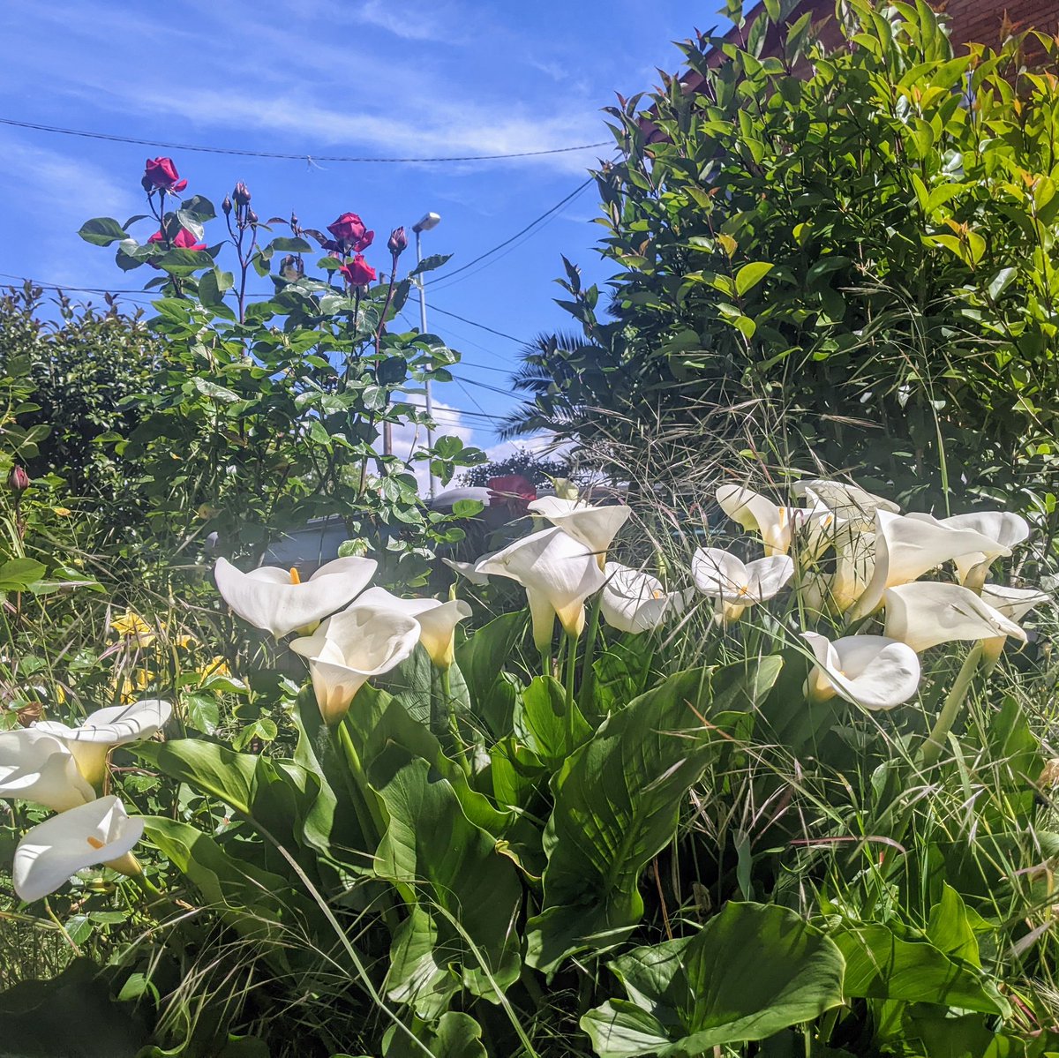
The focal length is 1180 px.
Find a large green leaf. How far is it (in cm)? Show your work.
Location: (627, 806)
Endpoints: (531, 964), (709, 668)
Apparent size = sqrt((709 - 531)**2 + (964 - 668)**2) = 345 px
Real size ~ 32.3 cm
Distance from the camera = focal length * real size / apparent size = 1180 * 32.3 / 345 = 110.5 cm
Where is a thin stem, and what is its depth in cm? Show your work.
Location: (951, 708)
Endpoints: (925, 766), (980, 640)
Apparent size = sqrt((980 - 925)**2 + (766 - 640)**2) = 137 px
Real size ~ 13.5 cm
Distance from the camera = focal length * real size / apparent size = 1180 * 13.5 / 137 = 116.3 cm
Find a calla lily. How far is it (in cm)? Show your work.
Location: (289, 593)
Endpoints: (223, 597), (365, 585)
Apparent size = sqrt((365 - 223)**2 + (597 - 585)**2) = 143 px
Real size ~ 13.2 cm
Distance from the camera = focal length * real size / apparent size = 1180 * 13.2 / 143 = 108.9 cm
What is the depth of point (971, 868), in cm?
117.6
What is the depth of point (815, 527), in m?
1.35
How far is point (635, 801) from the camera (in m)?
1.09
